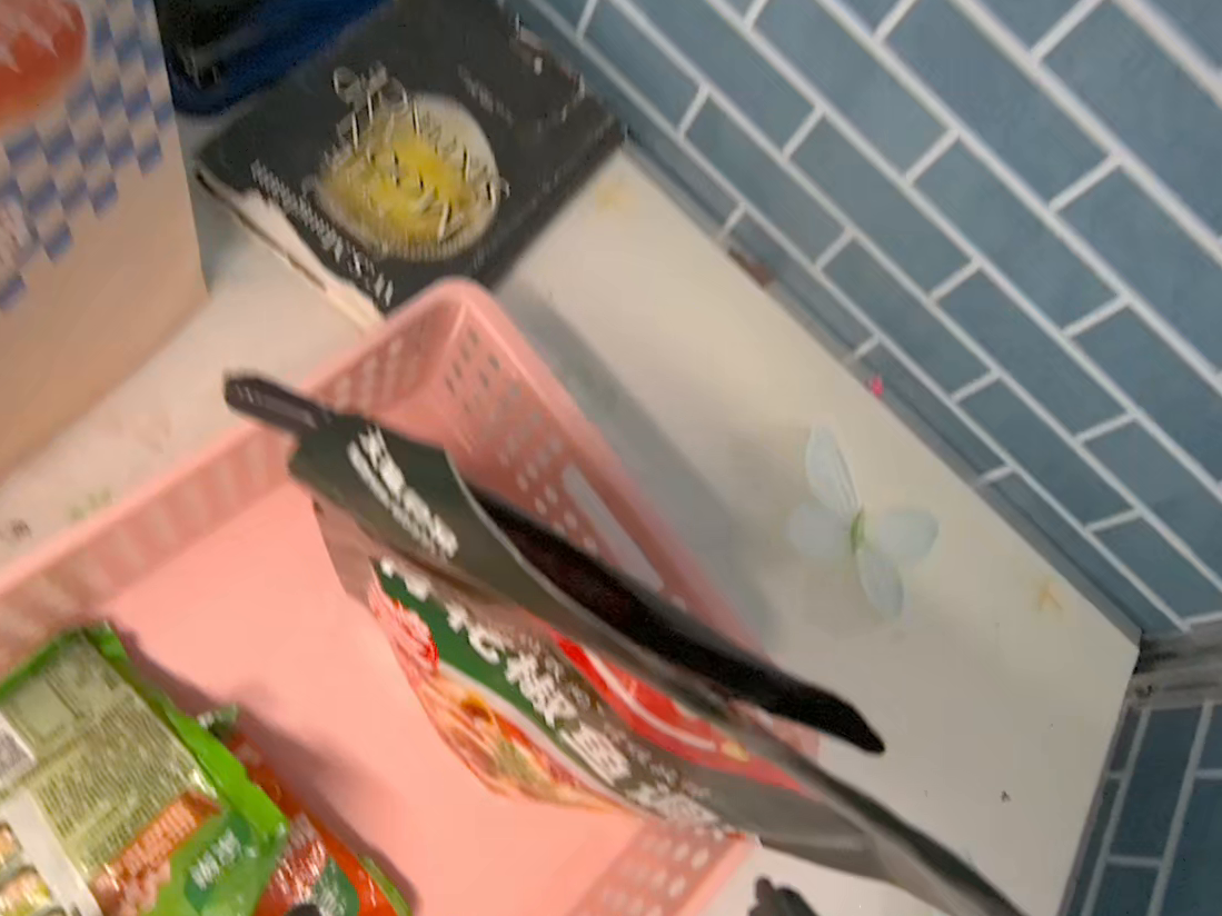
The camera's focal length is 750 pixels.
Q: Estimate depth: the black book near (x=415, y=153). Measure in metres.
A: That's 0.441 m.
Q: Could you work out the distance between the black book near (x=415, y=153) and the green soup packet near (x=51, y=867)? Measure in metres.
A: They're about 0.375 m apart.
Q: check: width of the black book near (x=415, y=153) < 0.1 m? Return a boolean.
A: False
